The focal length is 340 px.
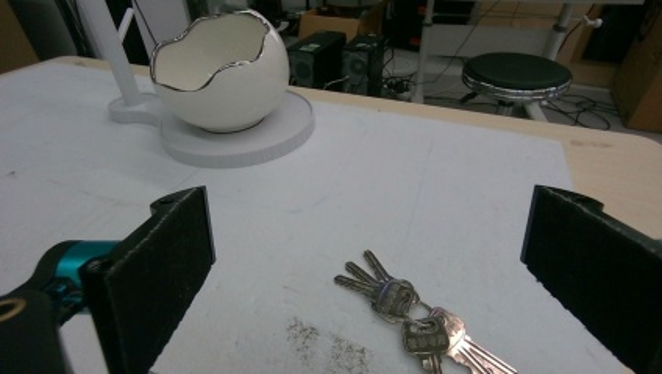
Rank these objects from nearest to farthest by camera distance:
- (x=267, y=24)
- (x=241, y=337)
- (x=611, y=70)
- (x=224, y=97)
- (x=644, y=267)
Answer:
(x=644, y=267) < (x=241, y=337) < (x=224, y=97) < (x=267, y=24) < (x=611, y=70)

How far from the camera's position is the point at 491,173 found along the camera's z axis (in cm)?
30.7

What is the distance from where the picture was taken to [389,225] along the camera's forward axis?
10.26 inches

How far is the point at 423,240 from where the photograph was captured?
24.8cm

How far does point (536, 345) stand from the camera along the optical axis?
0.608ft

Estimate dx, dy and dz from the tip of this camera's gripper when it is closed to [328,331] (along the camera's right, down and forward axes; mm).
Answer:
(-10, 76, 81)

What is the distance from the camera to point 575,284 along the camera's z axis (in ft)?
0.252

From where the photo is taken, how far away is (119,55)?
14.89 inches

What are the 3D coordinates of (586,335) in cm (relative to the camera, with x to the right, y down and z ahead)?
(14.4, 8.4, 18.9)

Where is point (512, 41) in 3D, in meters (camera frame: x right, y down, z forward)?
(1.114, -0.891, 2.061)

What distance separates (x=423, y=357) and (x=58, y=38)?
2193 mm

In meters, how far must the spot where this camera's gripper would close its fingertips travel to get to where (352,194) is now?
0.177

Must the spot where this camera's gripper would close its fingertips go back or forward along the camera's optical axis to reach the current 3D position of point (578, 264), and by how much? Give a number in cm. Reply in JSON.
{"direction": "back", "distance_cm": 3.7}

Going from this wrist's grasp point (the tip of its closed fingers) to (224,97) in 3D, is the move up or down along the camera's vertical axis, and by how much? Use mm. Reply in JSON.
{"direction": "up", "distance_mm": 85}

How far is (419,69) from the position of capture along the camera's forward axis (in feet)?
5.814

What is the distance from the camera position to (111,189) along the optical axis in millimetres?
300

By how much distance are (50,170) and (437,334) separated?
14.60 inches

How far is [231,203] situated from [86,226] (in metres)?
0.112

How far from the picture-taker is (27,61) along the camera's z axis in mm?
1625

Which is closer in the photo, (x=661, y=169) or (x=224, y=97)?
(x=224, y=97)

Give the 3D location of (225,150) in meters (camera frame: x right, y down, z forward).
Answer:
(-0.099, -0.034, 0.321)

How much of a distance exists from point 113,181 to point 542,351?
0.352 meters

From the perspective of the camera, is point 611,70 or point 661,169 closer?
point 661,169

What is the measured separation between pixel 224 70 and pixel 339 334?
0.225m

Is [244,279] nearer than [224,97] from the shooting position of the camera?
Yes

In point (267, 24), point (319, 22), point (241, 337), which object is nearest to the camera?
point (241, 337)

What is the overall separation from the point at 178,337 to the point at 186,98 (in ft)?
0.648
